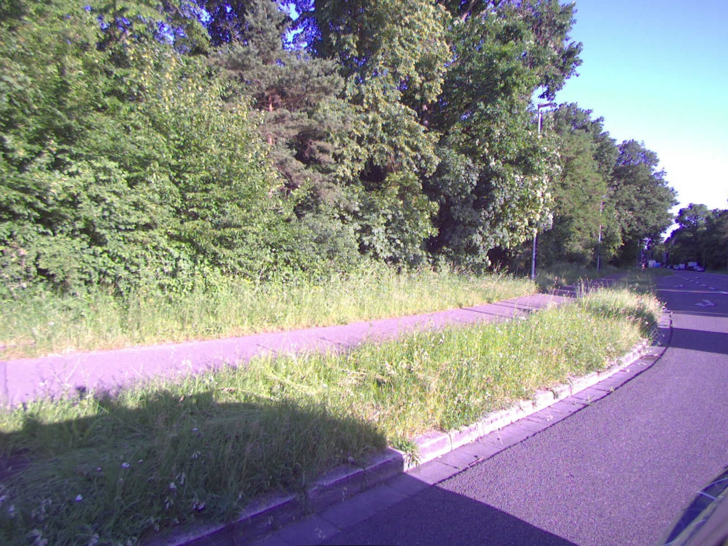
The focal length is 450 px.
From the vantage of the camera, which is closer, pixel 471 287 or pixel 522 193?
pixel 471 287

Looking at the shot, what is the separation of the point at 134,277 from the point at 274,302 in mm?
2589

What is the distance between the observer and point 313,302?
955cm

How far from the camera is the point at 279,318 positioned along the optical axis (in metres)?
8.43

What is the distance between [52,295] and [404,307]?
723 cm

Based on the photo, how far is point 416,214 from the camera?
49.6 feet

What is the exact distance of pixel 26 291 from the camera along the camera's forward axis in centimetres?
700

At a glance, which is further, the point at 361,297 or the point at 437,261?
the point at 437,261

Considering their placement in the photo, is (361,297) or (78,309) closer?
(78,309)

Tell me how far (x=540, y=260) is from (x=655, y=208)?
50.9 m

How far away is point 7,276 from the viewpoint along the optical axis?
7.02m

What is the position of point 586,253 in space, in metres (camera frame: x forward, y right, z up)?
(43.08, 20.83, 1.78)

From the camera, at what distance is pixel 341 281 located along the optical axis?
1089cm

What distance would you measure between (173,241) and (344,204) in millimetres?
6823

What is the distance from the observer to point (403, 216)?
577 inches

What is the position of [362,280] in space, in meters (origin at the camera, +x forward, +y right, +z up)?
(11.72, -0.04, -0.18)

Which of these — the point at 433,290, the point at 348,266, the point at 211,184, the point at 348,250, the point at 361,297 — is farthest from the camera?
the point at 348,250

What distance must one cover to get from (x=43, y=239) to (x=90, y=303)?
1224mm

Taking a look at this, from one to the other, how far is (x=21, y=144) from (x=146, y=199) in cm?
215

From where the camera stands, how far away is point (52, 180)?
6.74m

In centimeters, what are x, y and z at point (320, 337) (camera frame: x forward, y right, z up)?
(759, -74, -105)

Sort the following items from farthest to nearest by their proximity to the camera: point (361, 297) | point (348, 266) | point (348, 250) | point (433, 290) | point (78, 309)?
point (348, 250), point (433, 290), point (348, 266), point (361, 297), point (78, 309)

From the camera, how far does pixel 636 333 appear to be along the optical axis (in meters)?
8.66
